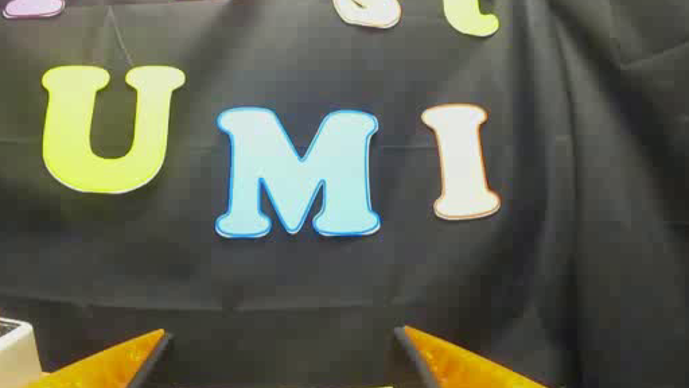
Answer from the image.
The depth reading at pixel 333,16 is 38.9 in.
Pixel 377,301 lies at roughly 35.3 in from the camera.
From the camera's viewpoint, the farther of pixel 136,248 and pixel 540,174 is pixel 540,174.
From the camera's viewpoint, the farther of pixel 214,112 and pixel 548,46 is pixel 548,46.
